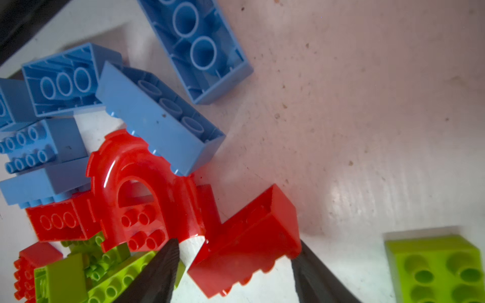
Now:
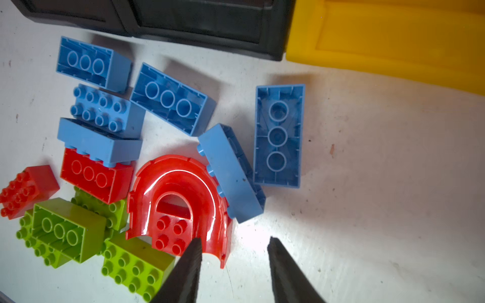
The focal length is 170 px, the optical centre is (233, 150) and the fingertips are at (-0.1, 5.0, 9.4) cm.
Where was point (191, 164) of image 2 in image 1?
[127, 135]
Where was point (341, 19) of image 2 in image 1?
out of view
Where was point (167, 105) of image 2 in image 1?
[68, 90]
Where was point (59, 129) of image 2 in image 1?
[4, 193]
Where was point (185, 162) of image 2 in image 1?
[124, 137]
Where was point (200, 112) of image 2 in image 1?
[96, 69]
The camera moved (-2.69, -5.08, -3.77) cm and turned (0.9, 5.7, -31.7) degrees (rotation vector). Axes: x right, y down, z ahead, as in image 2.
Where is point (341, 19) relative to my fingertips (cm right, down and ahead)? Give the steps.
Same point in image 1: out of view, so can't triangulate
Depth ≈ 8.4 cm
Right of the camera ≈ 5.4 cm
Down from the camera ≈ -6.1 cm
Offset = (right, down, depth) - fingertips = (5.4, -6.1, 8.4) - (-0.1, 5.0, 9.4) = (5.5, -11.1, -1.0) cm
Would the fingertips close on that exact spot? no
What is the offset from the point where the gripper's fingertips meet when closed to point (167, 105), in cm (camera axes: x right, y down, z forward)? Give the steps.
Same point in image 1: (68, 90)
Lens distortion: small
With the camera's turn undone = (68, 90) rotated by (-0.9, -5.7, 31.7) degrees = (98, -2)
Disparity in y = -2 - 105 = -107 px
Pixels from centre = -2 - 150 = -152 px
Depth = (focal length × move down - pixels from centre × move ahead) / disparity = (170 × (-5.08) - (-152) × (-3.77)) / (-107) = (-863.6 - 573.04) / (-107) = -1436.64 / (-107) = 13.4 cm
Right of the camera ≈ -5.2 cm
Down from the camera ≈ -3.4 cm
Offset = (right, down, depth) - fingertips = (-5.2, -3.4, 13.4) - (-0.1, 5.0, 9.4) = (-5.1, -8.4, 4.0) cm
Would the fingertips close on that exact spot? no
